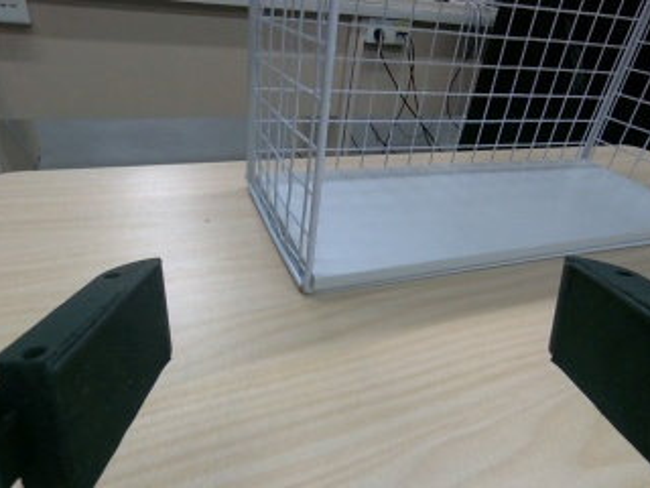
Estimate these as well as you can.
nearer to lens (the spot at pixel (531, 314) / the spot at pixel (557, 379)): The spot at pixel (557, 379).
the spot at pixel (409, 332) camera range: 25 cm.
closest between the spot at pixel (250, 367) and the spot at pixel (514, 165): The spot at pixel (250, 367).
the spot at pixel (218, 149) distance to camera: 213 cm.
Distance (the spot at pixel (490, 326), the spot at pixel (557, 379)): 5 cm.
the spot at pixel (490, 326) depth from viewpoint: 26 cm.
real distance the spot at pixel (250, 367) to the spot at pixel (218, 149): 203 cm.
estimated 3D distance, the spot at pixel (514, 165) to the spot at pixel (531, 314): 26 cm.
